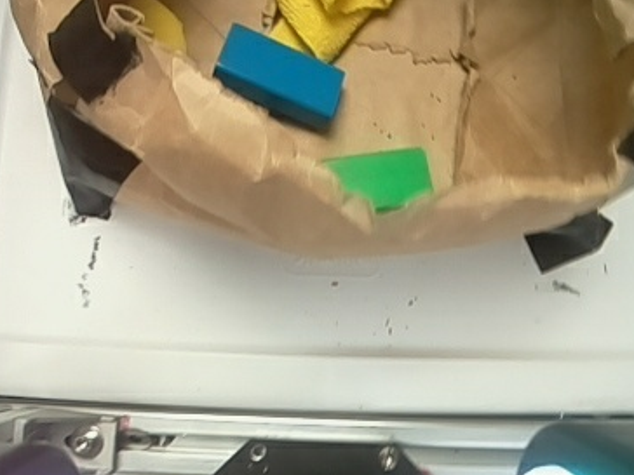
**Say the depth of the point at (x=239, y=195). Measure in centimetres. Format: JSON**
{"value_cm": 18.2}

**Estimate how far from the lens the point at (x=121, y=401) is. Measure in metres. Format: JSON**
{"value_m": 0.269}

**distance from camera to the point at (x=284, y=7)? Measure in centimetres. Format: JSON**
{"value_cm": 29.4}

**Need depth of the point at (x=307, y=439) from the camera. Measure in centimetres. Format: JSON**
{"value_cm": 25.8}

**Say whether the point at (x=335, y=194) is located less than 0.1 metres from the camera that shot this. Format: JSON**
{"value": false}

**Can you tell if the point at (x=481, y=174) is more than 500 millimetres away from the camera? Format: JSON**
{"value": false}

